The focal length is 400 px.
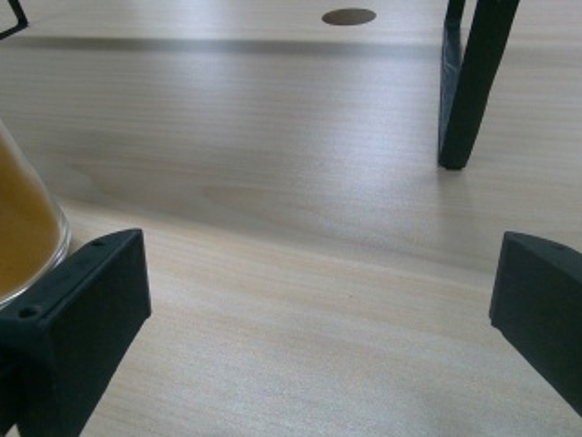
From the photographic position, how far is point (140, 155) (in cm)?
11.3

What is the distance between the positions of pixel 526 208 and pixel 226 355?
0.234ft

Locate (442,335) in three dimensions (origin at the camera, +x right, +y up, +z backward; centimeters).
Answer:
(2.6, -2.0, -6.8)

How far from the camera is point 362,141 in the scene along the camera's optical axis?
111mm

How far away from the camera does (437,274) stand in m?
0.078

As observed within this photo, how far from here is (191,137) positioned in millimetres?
118

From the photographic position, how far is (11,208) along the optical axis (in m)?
0.069

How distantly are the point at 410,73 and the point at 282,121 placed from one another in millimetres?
51

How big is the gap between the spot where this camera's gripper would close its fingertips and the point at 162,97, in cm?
7.5

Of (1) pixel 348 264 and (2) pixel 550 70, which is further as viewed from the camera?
(2) pixel 550 70

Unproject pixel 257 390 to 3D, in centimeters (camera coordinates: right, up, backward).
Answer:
(-0.5, -2.8, -6.4)

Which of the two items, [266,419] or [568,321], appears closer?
[568,321]

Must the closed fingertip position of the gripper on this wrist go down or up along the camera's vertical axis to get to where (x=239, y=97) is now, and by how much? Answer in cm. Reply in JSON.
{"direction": "up", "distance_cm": 4.8}

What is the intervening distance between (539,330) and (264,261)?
5.1 centimetres

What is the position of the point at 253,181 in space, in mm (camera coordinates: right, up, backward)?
(-10, 10, -101)

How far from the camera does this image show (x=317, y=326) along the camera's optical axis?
71mm

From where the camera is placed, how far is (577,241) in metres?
0.081

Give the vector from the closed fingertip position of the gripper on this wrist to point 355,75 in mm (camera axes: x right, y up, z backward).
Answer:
(17, 57, -27)

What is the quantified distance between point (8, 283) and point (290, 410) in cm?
5.6

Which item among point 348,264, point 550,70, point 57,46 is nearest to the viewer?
point 348,264

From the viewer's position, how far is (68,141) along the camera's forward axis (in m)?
0.121

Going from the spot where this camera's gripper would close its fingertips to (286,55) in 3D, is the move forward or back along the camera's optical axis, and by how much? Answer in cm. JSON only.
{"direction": "forward", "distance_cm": 4.3}

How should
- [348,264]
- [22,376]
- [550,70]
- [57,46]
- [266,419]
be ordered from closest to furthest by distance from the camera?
[22,376]
[266,419]
[348,264]
[550,70]
[57,46]

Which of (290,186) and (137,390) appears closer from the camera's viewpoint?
(137,390)

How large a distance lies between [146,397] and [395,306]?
46 millimetres

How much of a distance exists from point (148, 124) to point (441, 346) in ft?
0.344

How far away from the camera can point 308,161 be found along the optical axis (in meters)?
0.106
